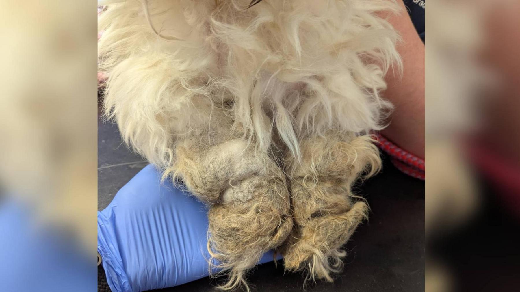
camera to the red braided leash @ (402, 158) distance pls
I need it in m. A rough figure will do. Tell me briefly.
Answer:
The estimated depth of the red braided leash @ (402, 158) from the camera is 0.54 m.
